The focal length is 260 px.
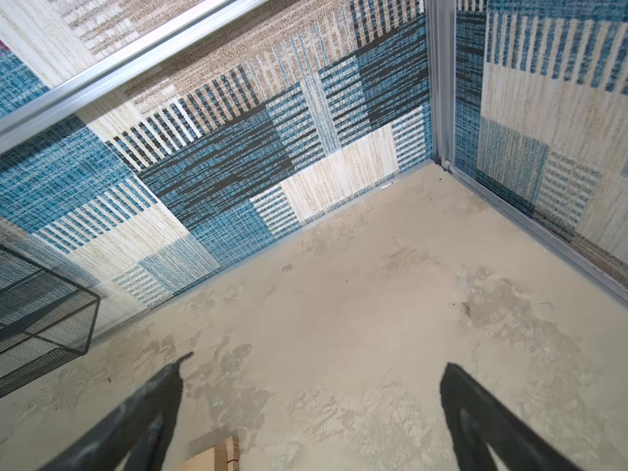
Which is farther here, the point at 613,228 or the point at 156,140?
the point at 156,140

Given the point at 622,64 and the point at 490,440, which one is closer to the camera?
the point at 490,440

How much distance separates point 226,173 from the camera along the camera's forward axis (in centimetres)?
50.5

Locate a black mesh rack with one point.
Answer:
(0, 318)

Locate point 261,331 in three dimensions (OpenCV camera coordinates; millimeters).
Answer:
(-92, 157, 469)

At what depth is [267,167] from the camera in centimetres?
52.1

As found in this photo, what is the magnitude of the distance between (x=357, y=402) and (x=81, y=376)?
1.944ft

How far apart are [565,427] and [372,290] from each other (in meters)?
0.250

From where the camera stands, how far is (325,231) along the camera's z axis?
1.844ft

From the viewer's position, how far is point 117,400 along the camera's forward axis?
1.600 feet

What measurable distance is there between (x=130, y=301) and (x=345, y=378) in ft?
1.722

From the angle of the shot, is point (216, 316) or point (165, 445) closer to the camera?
point (165, 445)

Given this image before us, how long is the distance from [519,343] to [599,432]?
90mm

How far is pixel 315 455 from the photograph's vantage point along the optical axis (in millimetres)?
331

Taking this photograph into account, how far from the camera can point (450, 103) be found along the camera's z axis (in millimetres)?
513

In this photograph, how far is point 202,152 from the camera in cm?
47.0

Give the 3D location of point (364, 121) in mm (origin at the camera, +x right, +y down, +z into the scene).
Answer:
(99, -211, 521)

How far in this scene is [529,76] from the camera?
0.355m
